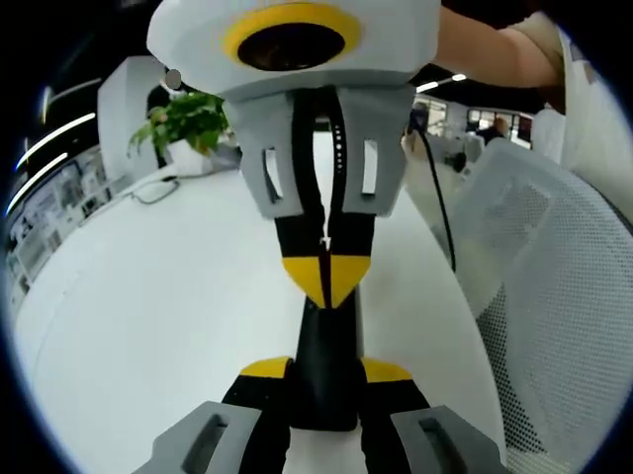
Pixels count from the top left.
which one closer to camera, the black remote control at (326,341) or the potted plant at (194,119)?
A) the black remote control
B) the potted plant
A
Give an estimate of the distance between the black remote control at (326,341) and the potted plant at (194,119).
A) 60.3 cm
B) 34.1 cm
A
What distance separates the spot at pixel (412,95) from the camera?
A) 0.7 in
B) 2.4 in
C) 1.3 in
B
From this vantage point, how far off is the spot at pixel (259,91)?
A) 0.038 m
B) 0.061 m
B
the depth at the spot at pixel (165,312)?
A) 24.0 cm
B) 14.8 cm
B
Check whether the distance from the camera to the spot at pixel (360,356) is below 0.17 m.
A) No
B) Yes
B
